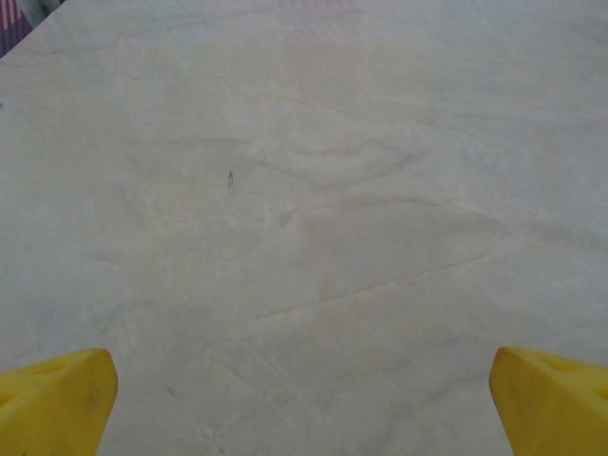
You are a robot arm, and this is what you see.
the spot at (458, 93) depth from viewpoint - 0.232m
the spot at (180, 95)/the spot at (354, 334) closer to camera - the spot at (354, 334)
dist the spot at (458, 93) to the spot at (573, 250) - 0.121m
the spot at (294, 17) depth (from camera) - 0.317m
